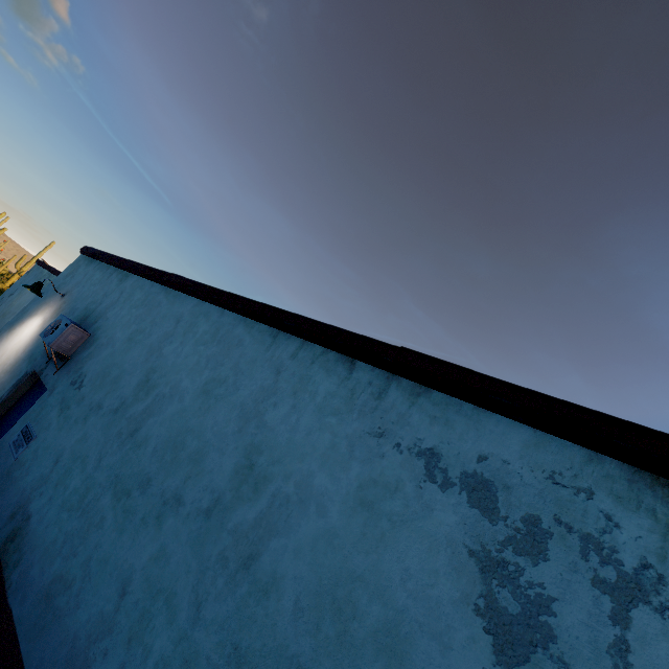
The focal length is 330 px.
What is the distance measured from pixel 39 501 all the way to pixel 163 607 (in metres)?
2.75

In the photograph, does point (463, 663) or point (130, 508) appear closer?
point (463, 663)

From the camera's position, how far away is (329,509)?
280cm

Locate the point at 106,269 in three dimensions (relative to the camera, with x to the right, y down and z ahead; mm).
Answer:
(-5548, -1587, 8125)

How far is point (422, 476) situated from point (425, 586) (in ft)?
2.33

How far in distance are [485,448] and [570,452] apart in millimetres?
548

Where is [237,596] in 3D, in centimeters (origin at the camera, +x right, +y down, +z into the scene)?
(-78, 212, 271)

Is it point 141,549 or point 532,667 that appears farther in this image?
point 141,549

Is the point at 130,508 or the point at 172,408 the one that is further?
the point at 172,408

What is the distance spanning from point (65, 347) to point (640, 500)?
26.1ft

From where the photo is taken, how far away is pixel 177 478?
3639mm

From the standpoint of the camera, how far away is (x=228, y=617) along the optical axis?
2.65 meters

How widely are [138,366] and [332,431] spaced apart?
363 cm

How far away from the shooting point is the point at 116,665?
2787 mm

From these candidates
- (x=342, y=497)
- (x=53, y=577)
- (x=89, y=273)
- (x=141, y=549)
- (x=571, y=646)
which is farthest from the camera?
(x=89, y=273)

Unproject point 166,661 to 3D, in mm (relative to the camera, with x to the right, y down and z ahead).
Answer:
(-1329, 2588, 2650)

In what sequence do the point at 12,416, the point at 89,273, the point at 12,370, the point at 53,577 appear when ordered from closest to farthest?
the point at 53,577
the point at 12,416
the point at 12,370
the point at 89,273

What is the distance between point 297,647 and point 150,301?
18.9 feet

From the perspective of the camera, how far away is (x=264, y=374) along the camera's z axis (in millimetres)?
3984

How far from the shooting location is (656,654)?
1.73 meters

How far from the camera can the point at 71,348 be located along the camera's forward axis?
243 inches

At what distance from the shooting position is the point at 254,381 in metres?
4.00

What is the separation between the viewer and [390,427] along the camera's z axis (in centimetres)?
300
